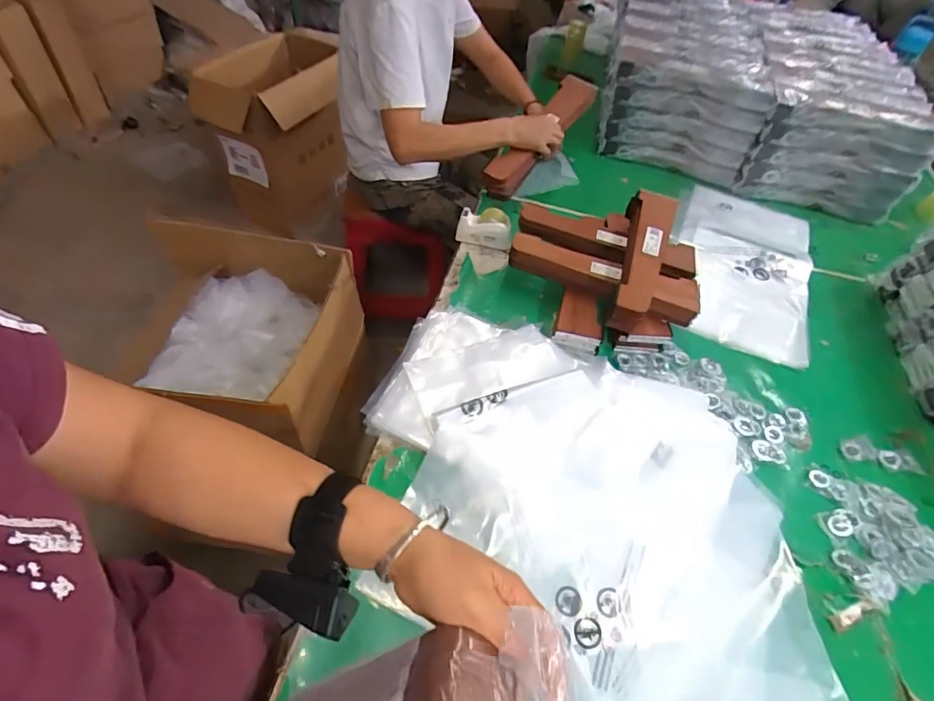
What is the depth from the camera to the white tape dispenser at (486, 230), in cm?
100.3
